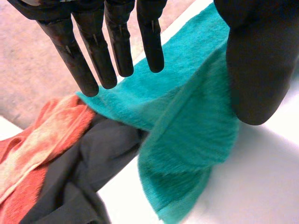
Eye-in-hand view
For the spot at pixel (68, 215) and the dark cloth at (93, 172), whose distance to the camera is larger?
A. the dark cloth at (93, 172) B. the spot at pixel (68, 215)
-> A. the dark cloth at (93, 172)
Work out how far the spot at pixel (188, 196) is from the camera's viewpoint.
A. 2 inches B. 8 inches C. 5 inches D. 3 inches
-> C. 5 inches
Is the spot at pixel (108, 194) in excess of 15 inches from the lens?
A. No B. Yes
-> A. No
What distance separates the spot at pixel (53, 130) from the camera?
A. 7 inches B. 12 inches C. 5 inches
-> B. 12 inches
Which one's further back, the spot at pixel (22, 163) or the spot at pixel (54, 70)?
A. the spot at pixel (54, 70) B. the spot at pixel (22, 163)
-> A. the spot at pixel (54, 70)
